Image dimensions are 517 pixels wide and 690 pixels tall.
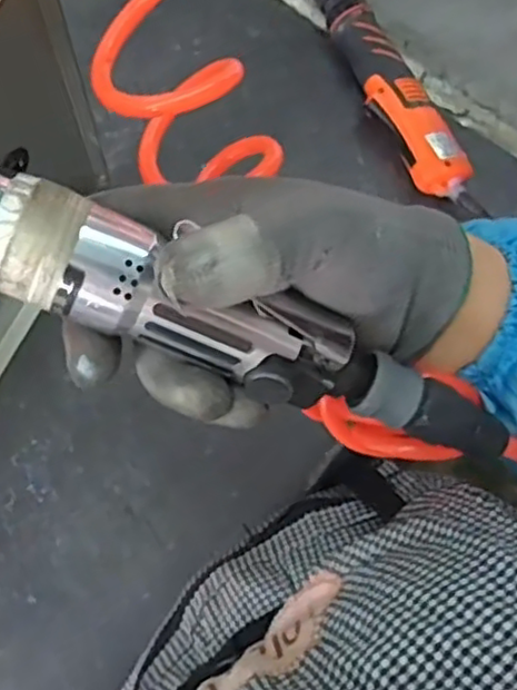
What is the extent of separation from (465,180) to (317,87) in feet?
0.53

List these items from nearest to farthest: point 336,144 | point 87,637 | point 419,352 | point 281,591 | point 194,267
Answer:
point 194,267
point 419,352
point 281,591
point 87,637
point 336,144

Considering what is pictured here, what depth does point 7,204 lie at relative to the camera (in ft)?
0.76

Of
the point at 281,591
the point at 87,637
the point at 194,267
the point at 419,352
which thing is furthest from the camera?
the point at 87,637

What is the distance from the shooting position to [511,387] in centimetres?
31.5

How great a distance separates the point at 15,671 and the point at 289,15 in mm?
601

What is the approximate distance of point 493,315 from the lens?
309mm

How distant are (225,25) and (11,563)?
501mm

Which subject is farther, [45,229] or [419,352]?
[419,352]

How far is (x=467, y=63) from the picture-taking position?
2.191 feet

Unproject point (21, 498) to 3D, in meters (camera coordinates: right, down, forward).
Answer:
(-0.182, 0.115, 0.566)

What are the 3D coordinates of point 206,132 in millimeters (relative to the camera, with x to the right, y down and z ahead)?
(-49, -197, 654)

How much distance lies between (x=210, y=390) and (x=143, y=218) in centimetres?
6.8

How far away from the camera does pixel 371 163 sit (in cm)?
64.3

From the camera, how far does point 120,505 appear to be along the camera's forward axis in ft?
1.86

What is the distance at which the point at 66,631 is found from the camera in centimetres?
55.1

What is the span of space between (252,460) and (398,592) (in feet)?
0.95

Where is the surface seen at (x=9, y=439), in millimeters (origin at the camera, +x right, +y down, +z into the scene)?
(-196, 72, 574)

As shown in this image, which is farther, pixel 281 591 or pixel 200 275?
pixel 281 591

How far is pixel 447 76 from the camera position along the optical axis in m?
0.67

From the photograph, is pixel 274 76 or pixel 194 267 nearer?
pixel 194 267

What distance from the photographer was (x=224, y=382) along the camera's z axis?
0.885 ft

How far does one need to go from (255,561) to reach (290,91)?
41.9 cm
